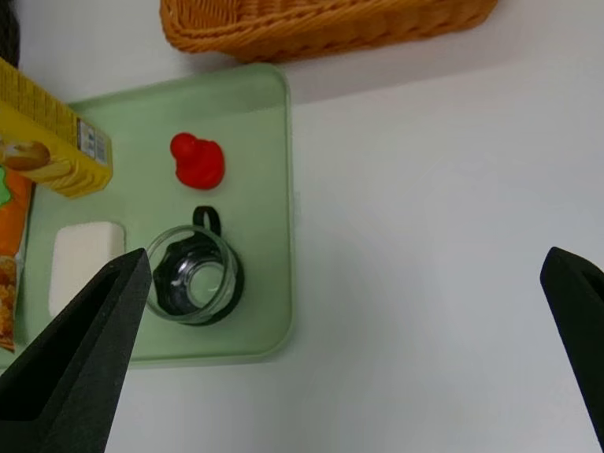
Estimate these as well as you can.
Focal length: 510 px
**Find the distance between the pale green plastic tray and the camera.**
47.3cm

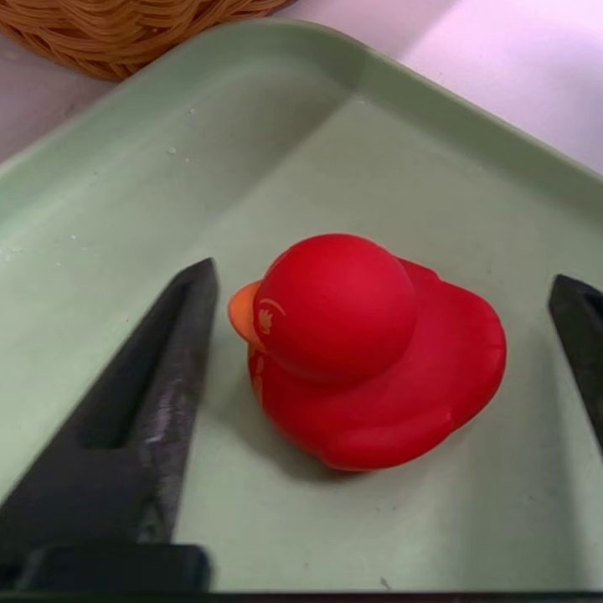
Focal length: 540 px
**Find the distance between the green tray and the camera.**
15.7cm

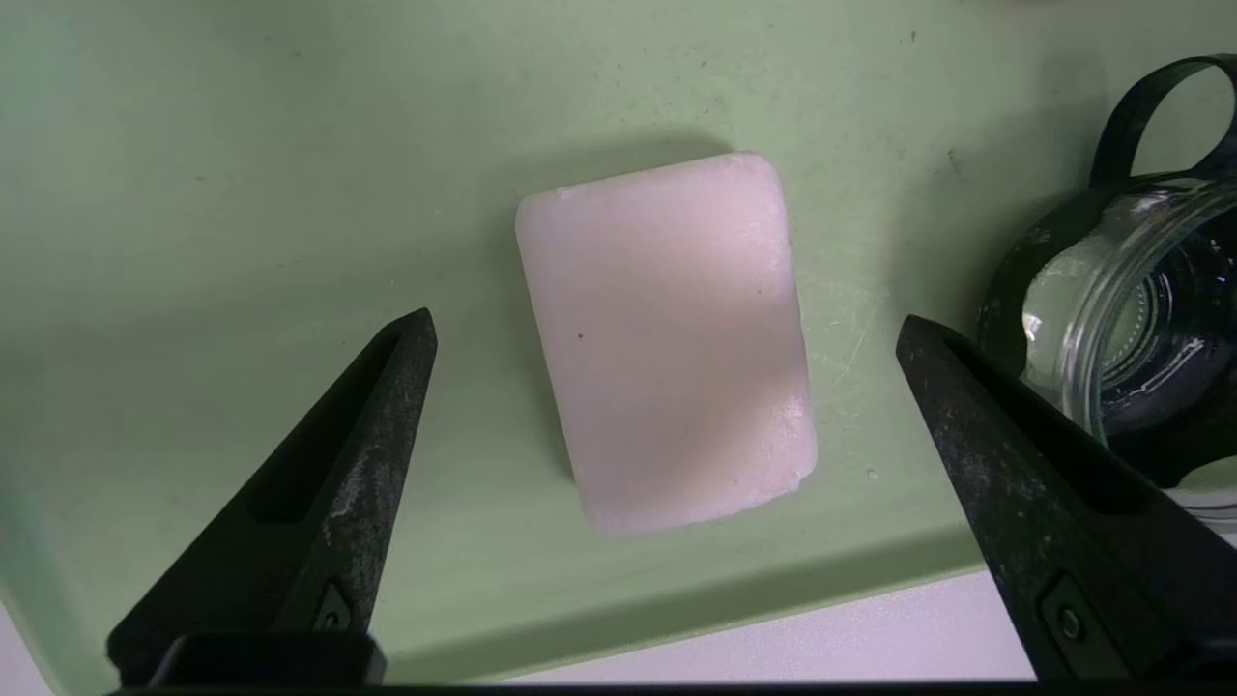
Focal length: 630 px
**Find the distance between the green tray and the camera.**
15.3cm

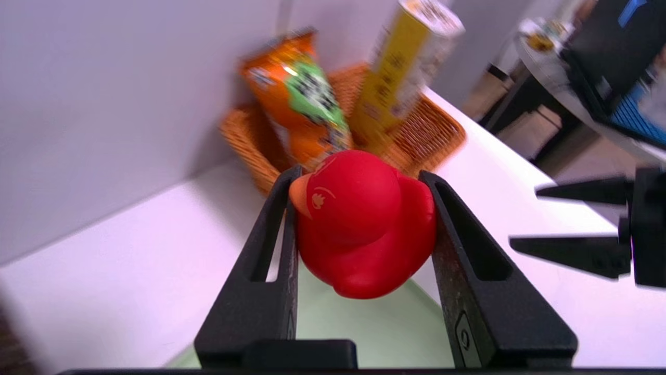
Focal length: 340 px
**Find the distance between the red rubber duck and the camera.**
10.2cm

